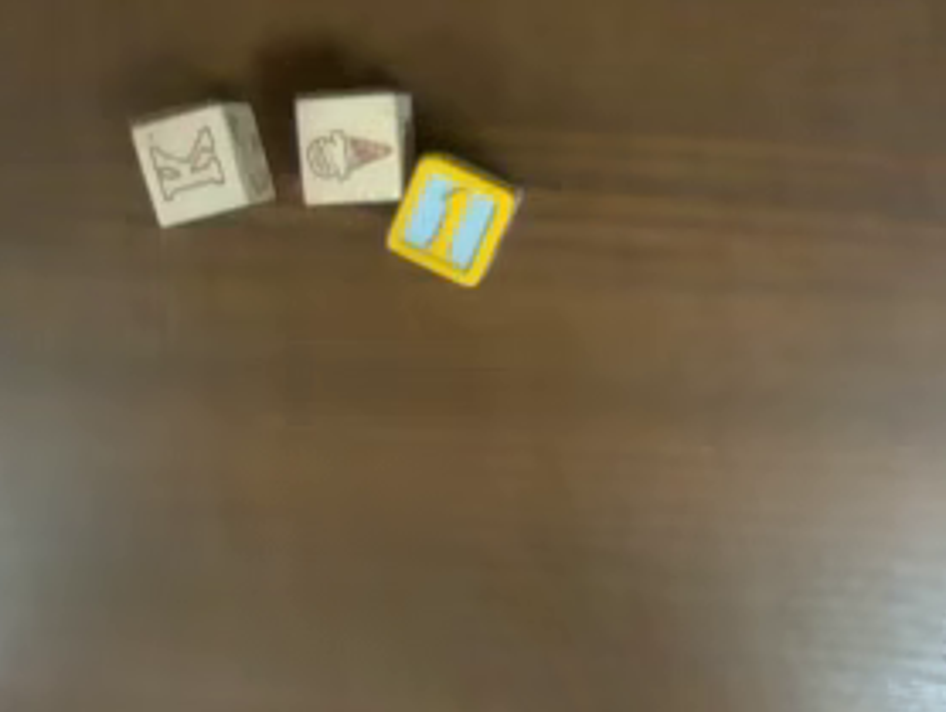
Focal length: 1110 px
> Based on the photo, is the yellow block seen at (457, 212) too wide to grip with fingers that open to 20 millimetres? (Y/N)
Y
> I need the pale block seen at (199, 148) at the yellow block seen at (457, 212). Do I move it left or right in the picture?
Right
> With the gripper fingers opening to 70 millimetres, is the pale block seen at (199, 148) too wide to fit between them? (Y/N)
N
